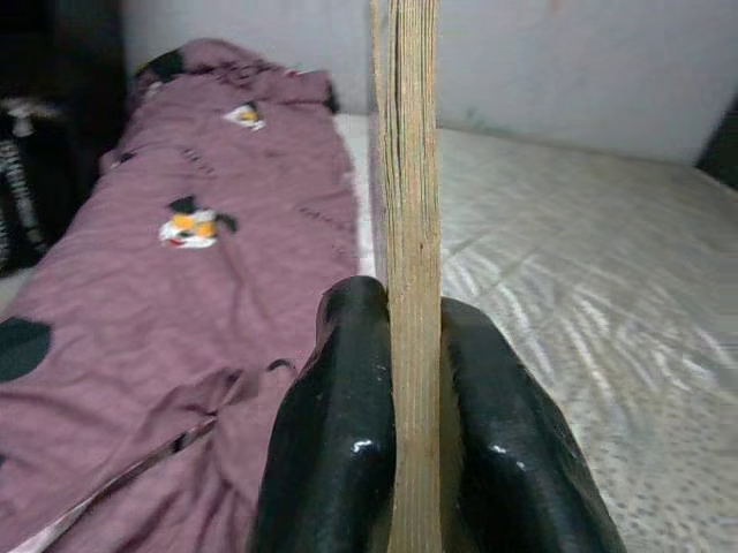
> How much further away from here is the surface at 35,135 than the surface at 419,490? (Unit: millimetres) Roughly is fine. Just the number.
896
> Tell me by how much the surface at 69,529 is farther from the camera than the surface at 403,377. (Unit: millimetres) Roughly is fine. Just the number.
237
> Can you tell how far the surface at 27,175 is from the camera? (Unit: millimetres) Roughly is fine. Just the number.
1006
> What is the depth value of the surface at 582,305? (Unit: millimetres) Roughly is fine. Just the number.
764
> Is the surface at 501,311 out past 320 millimetres from the camera? Yes or no?
yes
> Tell me the distance between the surface at 27,175 and the surface at 69,529. (Unit: millimetres) Roughly is fine. Just the number.
965
